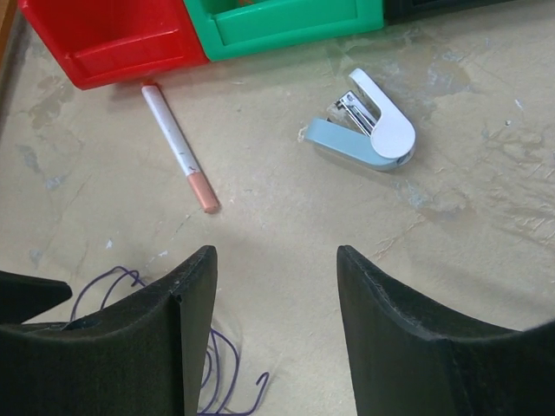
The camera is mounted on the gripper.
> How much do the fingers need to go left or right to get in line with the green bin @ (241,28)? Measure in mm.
Left: 24 millimeters.
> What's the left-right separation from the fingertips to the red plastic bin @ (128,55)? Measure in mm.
Left: 110 millimeters.
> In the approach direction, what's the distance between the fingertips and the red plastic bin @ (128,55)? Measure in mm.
182 millimeters.
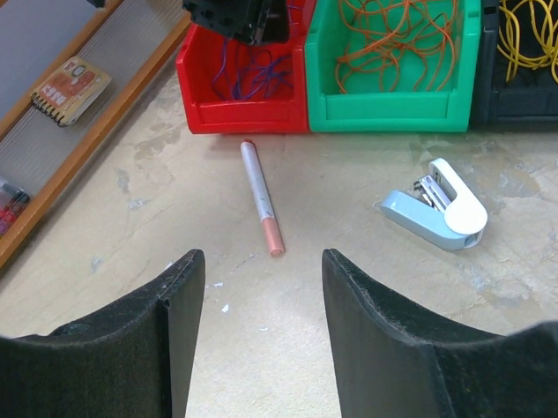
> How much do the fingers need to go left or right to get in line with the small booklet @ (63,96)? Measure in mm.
Left: 250 millimeters.
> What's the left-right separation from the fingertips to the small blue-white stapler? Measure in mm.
Right: 122 millimeters.
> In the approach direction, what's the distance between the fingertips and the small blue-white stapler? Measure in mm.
80 millimeters.
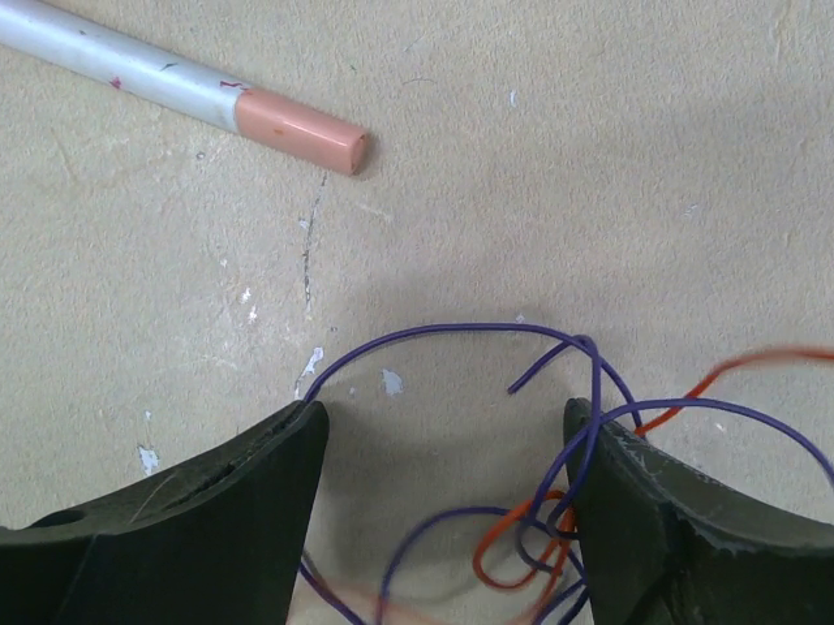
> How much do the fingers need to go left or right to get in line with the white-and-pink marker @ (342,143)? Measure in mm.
Left: 24 millimeters.
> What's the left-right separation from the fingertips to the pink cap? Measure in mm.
Left: 38 millimeters.
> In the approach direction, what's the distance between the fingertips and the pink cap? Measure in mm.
45 millimeters.
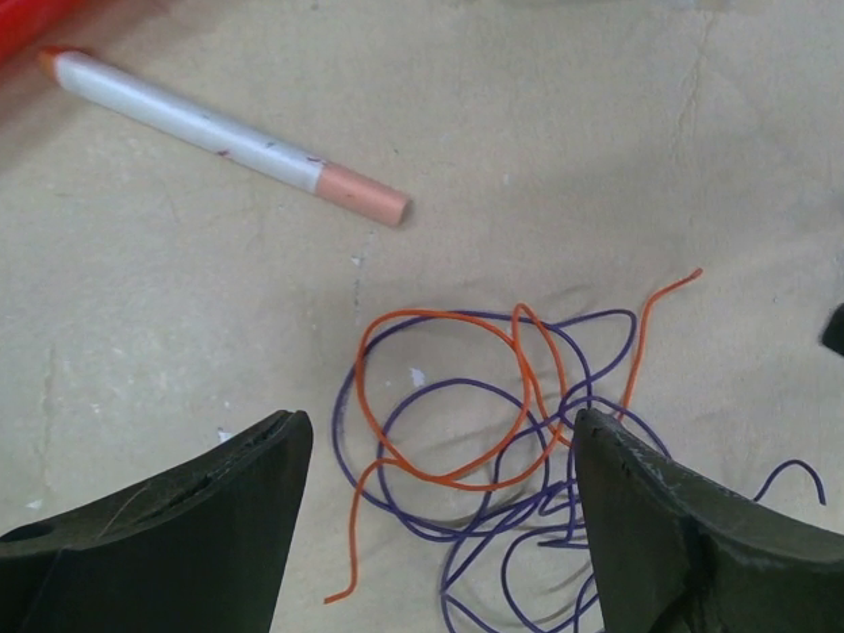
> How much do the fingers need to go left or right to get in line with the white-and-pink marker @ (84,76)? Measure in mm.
Left: 114 millimeters.
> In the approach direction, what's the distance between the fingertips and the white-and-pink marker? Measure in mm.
100 millimeters.
